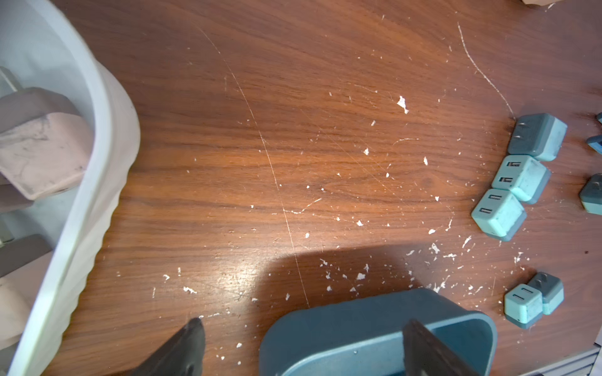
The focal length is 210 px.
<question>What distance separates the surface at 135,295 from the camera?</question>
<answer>It's roughly 0.166 m from the lens.</answer>
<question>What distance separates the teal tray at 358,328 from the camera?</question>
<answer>It's roughly 0.177 m from the lens.</answer>
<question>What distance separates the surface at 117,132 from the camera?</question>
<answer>It's roughly 0.096 m from the lens.</answer>
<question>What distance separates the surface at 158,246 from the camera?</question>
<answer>It's roughly 0.164 m from the lens.</answer>
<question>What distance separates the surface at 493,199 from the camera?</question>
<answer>It's roughly 0.243 m from the lens.</answer>
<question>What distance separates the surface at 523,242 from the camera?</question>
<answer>It's roughly 0.300 m from the lens.</answer>
